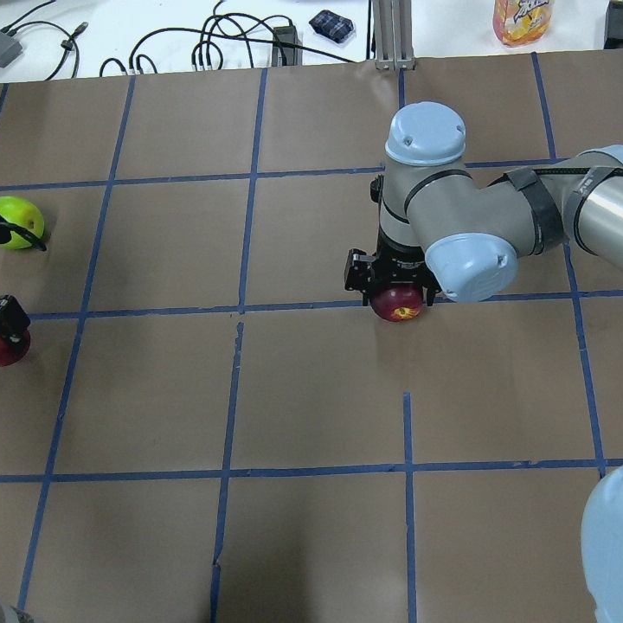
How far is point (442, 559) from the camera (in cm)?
73.8
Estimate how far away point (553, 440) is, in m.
0.79
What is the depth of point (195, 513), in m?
0.78
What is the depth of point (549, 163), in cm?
97.0
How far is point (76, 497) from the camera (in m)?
0.79
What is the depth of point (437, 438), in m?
0.80
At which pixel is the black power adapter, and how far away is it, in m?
(619, 16), 1.166 m
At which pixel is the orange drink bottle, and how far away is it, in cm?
(515, 22), 115.4 cm
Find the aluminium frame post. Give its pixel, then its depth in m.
(392, 19), 0.977 m
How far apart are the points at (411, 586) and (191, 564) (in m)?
0.27
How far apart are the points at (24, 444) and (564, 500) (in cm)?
72.7
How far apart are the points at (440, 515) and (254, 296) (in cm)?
41.1
